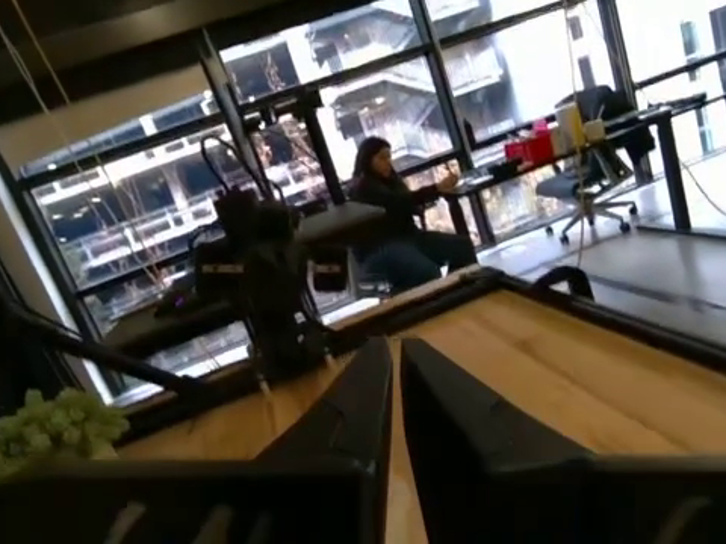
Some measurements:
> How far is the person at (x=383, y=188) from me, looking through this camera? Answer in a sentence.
The distance from the camera to the person at (x=383, y=188) is 294.9 centimeters.
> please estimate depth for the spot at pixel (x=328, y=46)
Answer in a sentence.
In camera coordinates, the spot at pixel (x=328, y=46) has a depth of 365.1 centimeters.
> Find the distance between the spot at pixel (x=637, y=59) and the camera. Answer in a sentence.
The spot at pixel (x=637, y=59) appears at a camera distance of 403.6 centimeters.
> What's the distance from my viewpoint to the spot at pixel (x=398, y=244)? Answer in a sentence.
In camera coordinates, the spot at pixel (x=398, y=244) has a depth of 267.5 centimeters.
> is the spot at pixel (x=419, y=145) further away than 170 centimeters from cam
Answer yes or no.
yes
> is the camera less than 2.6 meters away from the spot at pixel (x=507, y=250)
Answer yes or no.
no
